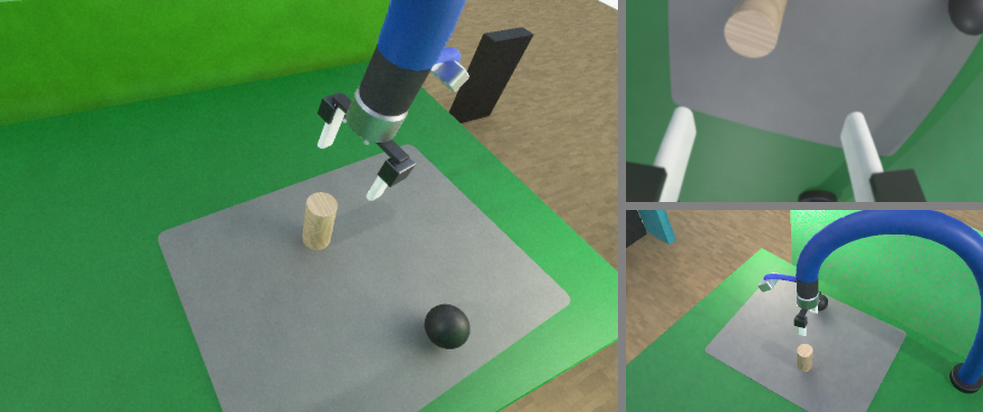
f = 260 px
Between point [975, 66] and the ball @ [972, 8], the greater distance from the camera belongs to point [975, 66].
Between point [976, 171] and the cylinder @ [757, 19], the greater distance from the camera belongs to point [976, 171].
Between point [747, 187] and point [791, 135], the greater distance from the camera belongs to point [747, 187].
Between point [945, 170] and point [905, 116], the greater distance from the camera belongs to point [945, 170].
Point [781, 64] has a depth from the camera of 331 mm.
